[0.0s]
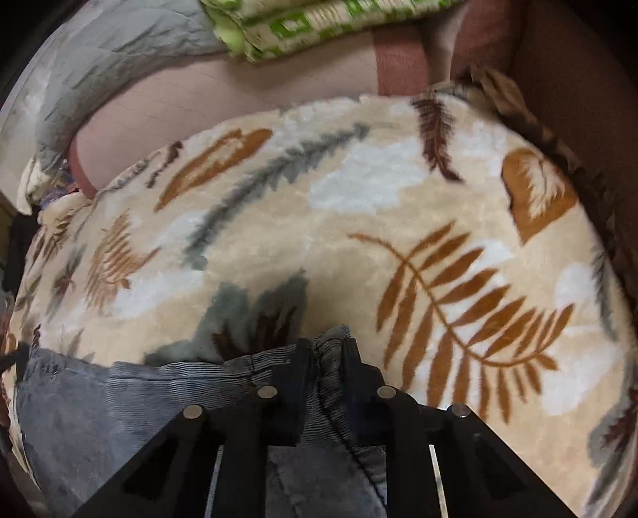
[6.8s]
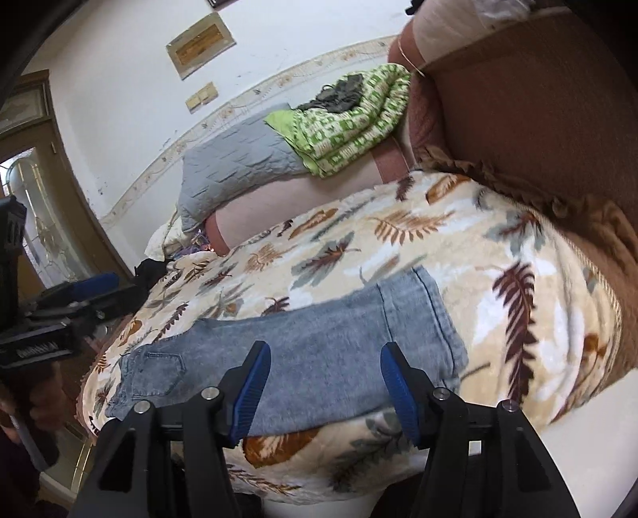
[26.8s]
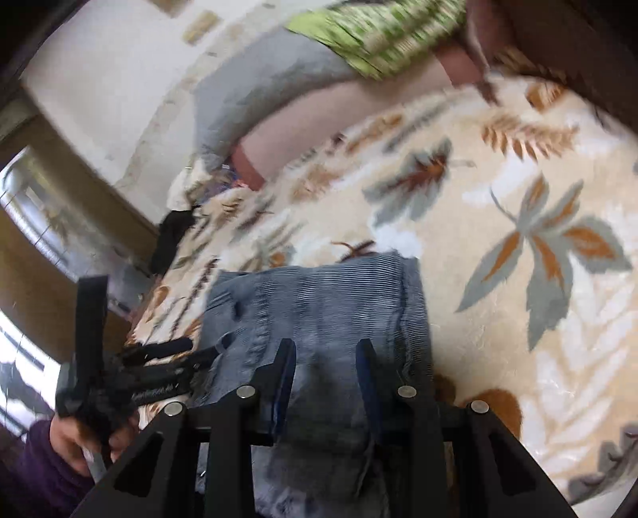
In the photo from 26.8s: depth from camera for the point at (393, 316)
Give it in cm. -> 15.1
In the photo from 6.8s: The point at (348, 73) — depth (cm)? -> 74.7
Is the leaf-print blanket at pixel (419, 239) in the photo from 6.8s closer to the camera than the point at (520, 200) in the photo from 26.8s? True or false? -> false
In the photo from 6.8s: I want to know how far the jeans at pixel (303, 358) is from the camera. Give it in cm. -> 27.3
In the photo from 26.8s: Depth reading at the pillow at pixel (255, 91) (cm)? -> 51.6
